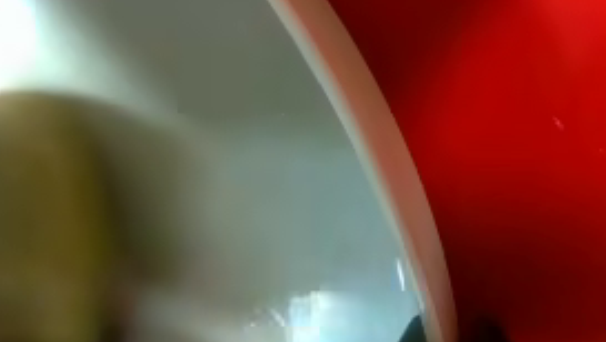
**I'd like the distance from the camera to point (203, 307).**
0.126 m

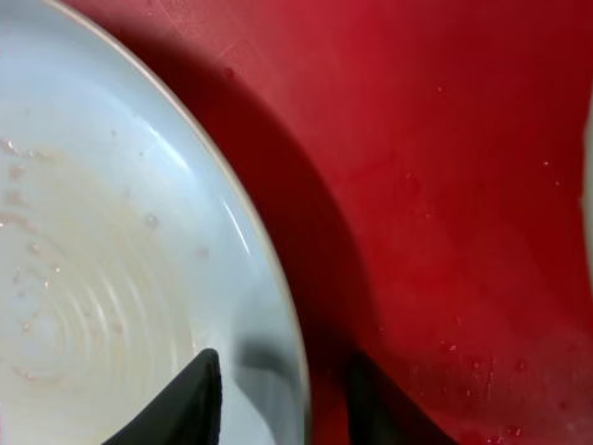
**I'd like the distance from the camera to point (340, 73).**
0.083 m

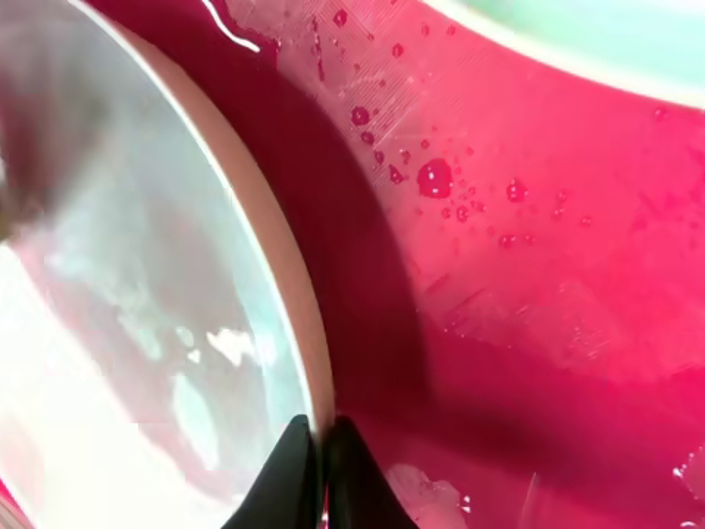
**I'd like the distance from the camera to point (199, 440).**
0.126 m

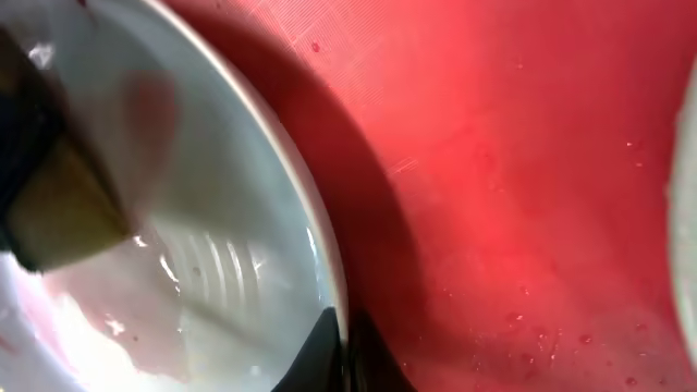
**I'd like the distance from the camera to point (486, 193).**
0.076 m

